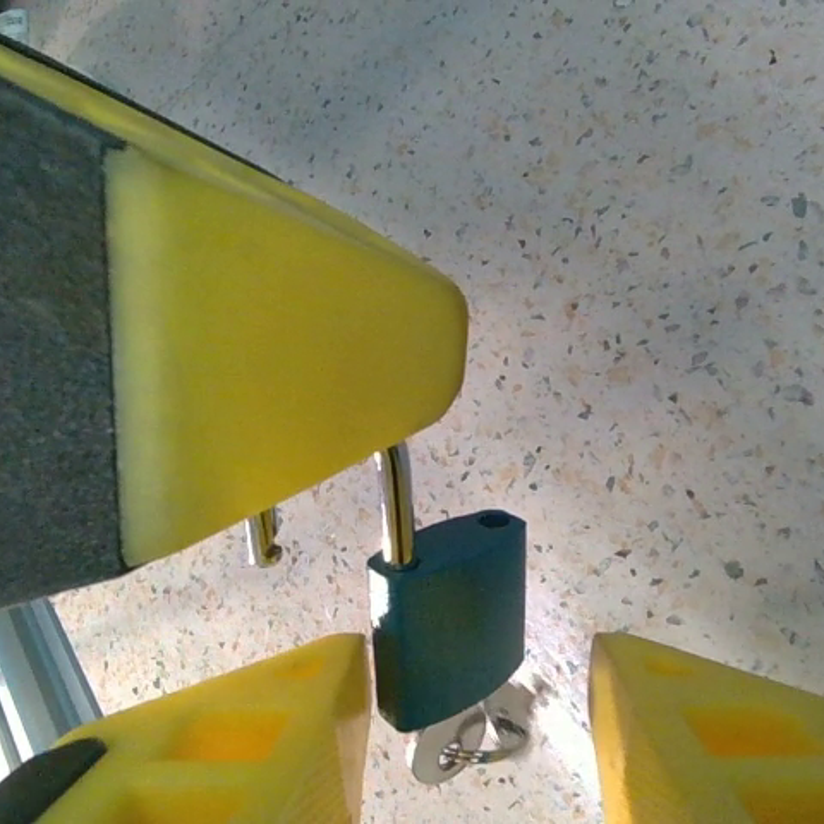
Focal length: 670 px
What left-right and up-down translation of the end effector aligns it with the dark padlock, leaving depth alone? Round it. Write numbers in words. Zero centimetres left, then one centimetre up.
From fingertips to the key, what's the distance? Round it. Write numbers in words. Six centimetres.
